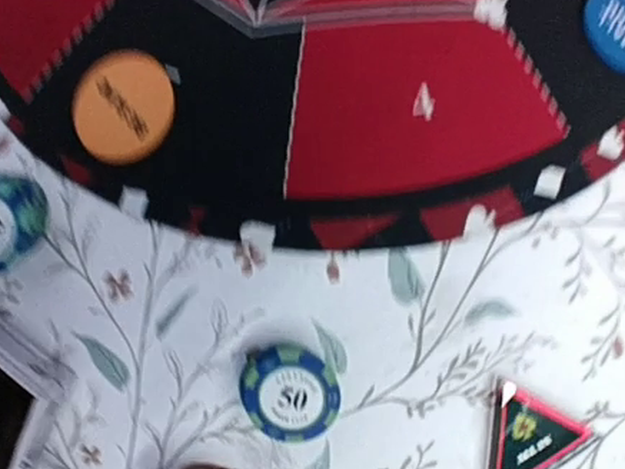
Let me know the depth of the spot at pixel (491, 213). Approx. 204 millimetres
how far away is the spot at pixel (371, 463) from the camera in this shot Approx. 206 millimetres
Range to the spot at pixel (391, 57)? Approx. 206 millimetres
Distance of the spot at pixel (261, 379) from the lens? Approx. 190 millimetres
